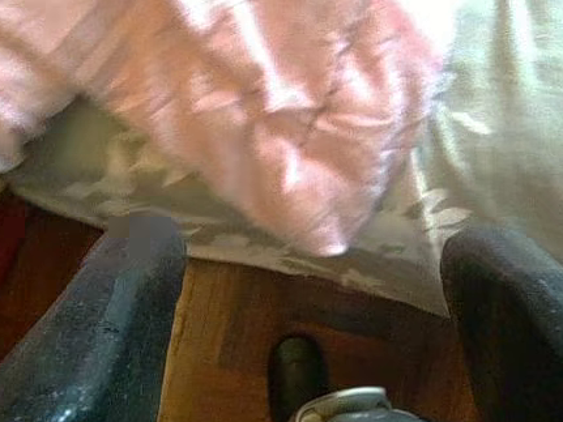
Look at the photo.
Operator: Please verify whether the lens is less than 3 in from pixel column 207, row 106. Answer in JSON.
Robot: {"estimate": false}
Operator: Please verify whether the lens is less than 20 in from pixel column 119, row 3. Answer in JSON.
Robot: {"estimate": true}
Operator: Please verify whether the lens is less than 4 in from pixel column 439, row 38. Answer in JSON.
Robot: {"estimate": false}
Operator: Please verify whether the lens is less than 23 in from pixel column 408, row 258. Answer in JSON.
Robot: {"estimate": true}
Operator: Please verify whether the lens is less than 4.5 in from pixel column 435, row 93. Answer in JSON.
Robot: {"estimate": false}
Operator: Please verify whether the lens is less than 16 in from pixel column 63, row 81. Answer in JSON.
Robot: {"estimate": true}
